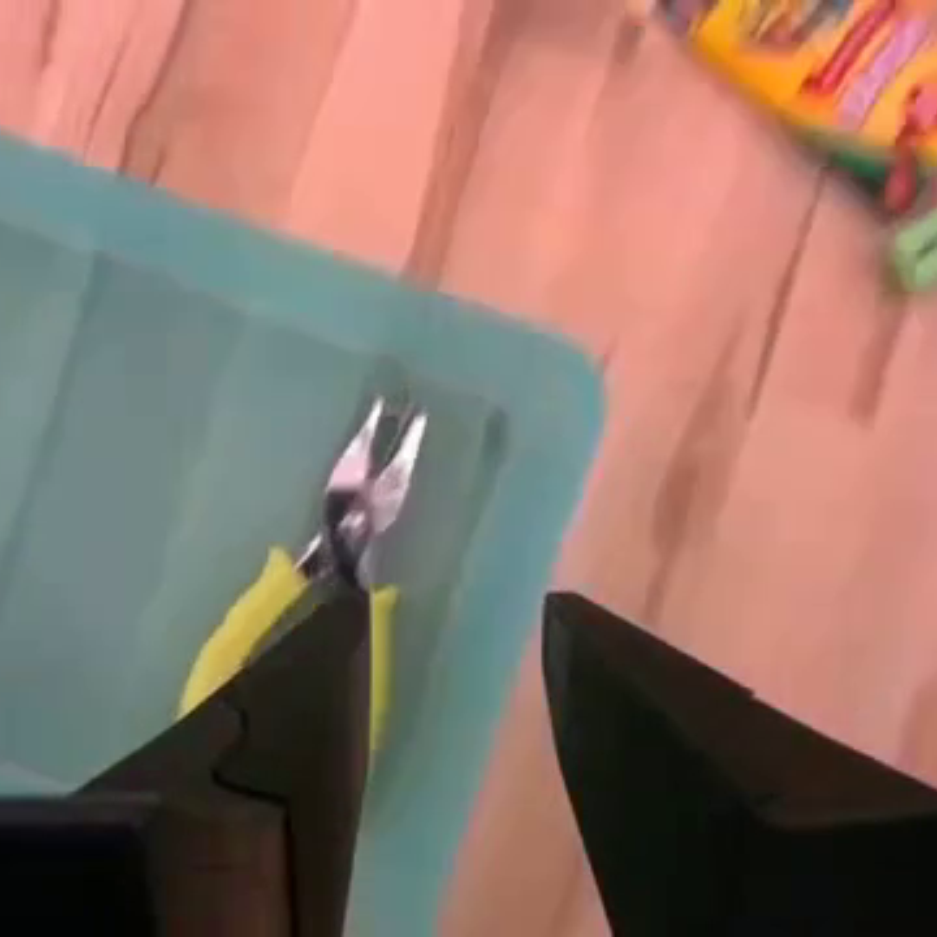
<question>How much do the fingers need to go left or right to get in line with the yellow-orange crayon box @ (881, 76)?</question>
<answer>163 mm right</answer>
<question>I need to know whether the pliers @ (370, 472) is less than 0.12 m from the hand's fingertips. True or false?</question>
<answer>false</answer>
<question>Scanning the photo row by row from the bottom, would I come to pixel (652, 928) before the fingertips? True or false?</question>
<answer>true</answer>
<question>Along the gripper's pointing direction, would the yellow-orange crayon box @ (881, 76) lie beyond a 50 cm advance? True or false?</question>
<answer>false</answer>
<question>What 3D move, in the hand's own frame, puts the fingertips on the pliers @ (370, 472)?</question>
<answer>14 mm left, then 35 mm down, then 156 mm forward</answer>
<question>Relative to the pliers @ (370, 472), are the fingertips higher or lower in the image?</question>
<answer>lower</answer>
